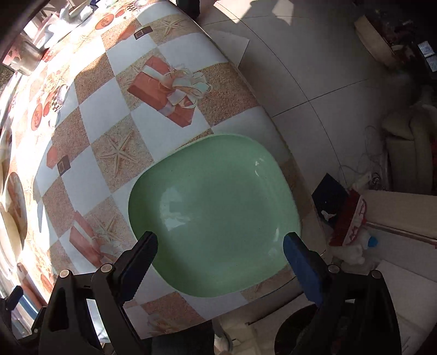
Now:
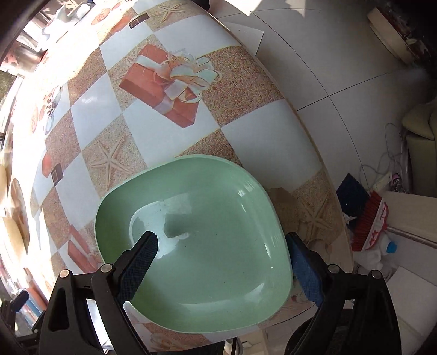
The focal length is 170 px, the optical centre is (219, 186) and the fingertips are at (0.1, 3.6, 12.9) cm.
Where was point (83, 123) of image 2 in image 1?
[92, 120]
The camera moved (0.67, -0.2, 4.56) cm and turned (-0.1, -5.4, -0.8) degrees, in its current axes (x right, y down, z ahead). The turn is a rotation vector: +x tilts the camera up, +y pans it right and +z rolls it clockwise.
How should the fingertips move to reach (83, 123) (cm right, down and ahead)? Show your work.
Match in image 1: (92, 120)
Lens distortion: too large to triangulate
Estimated depth ≈ 13.8 cm
Right of the camera ≈ -15.6 cm
Down from the camera ≈ -7.2 cm
Offset = (right, down, depth) - fingertips = (-15.6, -7.2, 13.8) - (0.1, 3.6, 12.9) = (-15.7, -10.8, 0.9) cm
Between the fingers? no
